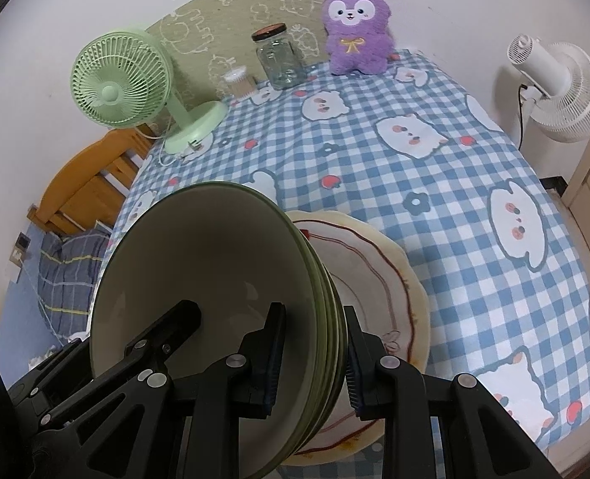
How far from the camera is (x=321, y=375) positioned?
0.218 feet

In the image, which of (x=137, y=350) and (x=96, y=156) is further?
(x=96, y=156)

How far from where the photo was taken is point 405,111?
1.058 ft

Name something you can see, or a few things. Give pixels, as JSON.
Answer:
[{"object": "white floor fan", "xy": [562, 89]}]

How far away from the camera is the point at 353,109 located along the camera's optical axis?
1.184ft

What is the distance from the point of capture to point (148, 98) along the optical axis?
0.352m

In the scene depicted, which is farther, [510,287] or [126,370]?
[510,287]

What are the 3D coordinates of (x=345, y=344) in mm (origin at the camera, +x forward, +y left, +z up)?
(81, -17, -35)

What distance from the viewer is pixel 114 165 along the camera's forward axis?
66.3 cm

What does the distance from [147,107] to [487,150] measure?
1.769ft

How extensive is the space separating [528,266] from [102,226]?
124.6cm

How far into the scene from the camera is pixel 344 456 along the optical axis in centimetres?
12.0

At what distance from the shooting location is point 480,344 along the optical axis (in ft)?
0.510

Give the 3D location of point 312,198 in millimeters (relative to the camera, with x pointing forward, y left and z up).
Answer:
(291, -20, 47)

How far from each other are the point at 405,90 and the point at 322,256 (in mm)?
339

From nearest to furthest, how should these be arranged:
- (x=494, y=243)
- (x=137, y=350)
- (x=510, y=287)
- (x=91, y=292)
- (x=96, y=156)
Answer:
(x=137, y=350), (x=510, y=287), (x=494, y=243), (x=96, y=156), (x=91, y=292)

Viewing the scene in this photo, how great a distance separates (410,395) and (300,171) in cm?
29.6

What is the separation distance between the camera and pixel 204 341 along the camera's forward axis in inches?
5.37
